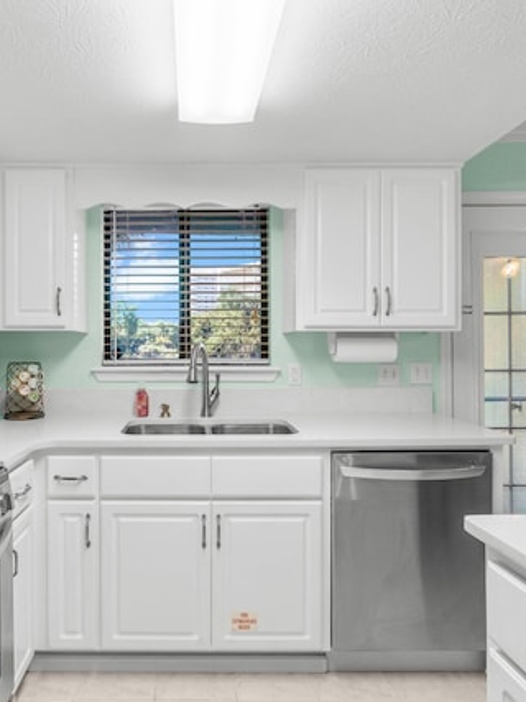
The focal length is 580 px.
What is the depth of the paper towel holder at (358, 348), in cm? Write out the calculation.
Edges: (328, 348), (398, 348)
Actual span ≈ 34.6 cm
Span in the image = 398 − 328 = 70 px
Distance = focal length × actual span / span in the image = 580 × 34.6 / 70 = 286.7 cm
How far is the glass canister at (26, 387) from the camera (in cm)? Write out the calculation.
Edges: (24, 361), (24, 420)
Actual span ≈ 28.7 cm
Span in the image = 420 − 361 = 59 px
Distance = focal length × actual span / span in the image = 580 × 28.7 / 59 = 282.1 cm
